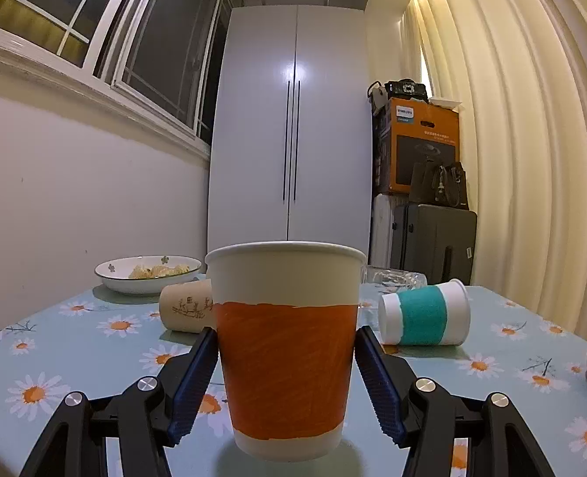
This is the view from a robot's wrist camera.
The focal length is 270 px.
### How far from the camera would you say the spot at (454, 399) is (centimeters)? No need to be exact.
Roughly 6 cm.

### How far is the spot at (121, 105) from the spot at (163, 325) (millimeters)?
That's roughly 807 mm.

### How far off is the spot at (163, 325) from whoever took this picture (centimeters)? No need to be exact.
I'd estimate 28 cm.

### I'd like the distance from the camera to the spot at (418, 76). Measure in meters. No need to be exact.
1.55 m, roughly.

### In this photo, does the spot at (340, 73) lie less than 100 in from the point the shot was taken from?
yes

